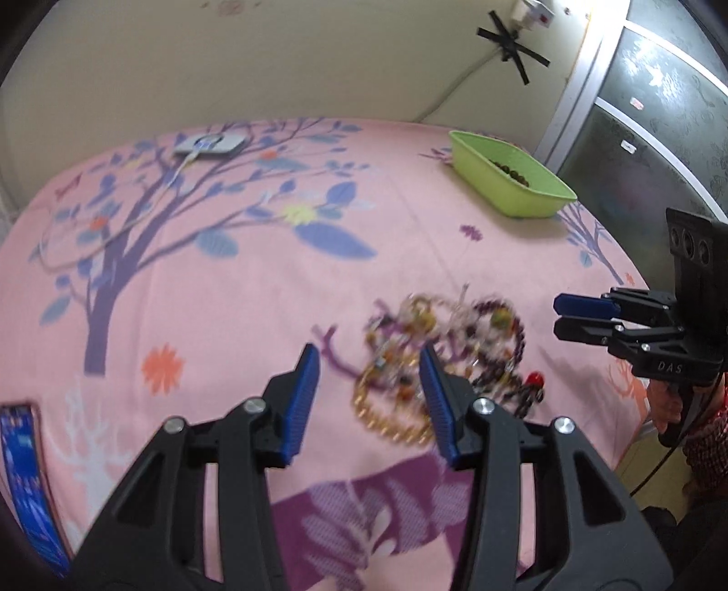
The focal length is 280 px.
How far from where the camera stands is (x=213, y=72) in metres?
0.279

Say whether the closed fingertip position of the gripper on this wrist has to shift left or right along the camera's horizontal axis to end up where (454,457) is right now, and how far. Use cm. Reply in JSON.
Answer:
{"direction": "right", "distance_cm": 2.4}

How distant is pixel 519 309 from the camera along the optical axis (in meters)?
0.225

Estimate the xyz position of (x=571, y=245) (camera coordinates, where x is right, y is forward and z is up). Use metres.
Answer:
(0.300, 0.328, 0.063)

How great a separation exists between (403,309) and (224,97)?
0.422 metres

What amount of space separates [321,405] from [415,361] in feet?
0.221

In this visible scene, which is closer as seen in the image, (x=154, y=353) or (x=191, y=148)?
(x=154, y=353)

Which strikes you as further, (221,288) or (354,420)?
(221,288)

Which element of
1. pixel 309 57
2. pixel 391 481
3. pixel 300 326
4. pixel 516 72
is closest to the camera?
pixel 391 481

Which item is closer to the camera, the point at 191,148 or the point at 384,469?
the point at 384,469

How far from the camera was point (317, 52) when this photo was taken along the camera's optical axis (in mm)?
315

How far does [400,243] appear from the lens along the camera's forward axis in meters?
0.246

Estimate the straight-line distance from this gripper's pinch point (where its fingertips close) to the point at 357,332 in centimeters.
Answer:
5.4

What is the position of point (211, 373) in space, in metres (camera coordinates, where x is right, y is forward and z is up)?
(-0.094, 0.145, -0.051)

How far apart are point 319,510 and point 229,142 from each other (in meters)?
0.394

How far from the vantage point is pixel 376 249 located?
236mm

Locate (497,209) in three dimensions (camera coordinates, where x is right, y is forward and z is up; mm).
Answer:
(171, 327, 103)

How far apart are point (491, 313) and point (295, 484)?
0.623 ft

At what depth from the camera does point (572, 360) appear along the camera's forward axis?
0.203 m

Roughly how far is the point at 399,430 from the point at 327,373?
2.16 inches

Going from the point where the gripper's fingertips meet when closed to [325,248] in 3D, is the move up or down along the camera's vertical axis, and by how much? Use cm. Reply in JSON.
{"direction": "up", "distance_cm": 6.7}

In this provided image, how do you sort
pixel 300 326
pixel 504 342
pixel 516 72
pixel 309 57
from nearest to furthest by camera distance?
pixel 300 326 < pixel 504 342 < pixel 309 57 < pixel 516 72

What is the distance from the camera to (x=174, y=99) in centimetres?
28.3

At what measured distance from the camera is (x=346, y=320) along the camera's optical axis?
0.615 feet

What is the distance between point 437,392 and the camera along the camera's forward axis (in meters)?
0.089

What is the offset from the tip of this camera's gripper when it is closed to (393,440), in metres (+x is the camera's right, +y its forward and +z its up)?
(0.016, 0.014, -0.053)

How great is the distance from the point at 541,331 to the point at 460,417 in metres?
0.192
